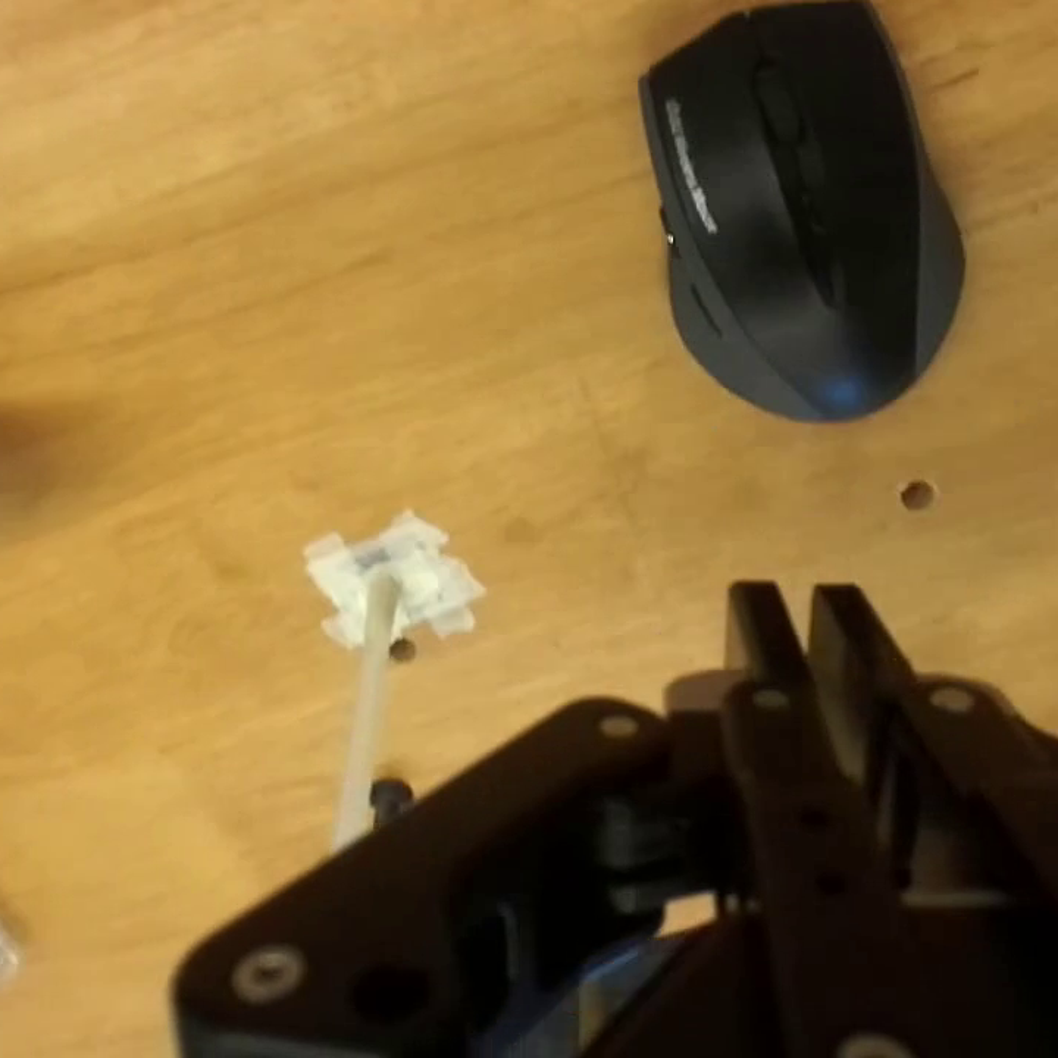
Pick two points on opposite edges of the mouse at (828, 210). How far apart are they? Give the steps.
Real span ≈ 6.8 cm
Opposite edges: (664, 234), (944, 194)
Span in the image = √((944 - 664)² + (234 - 194)²) = 283 px
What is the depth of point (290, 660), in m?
0.331
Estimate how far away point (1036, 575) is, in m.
0.323
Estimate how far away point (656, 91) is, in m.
0.229
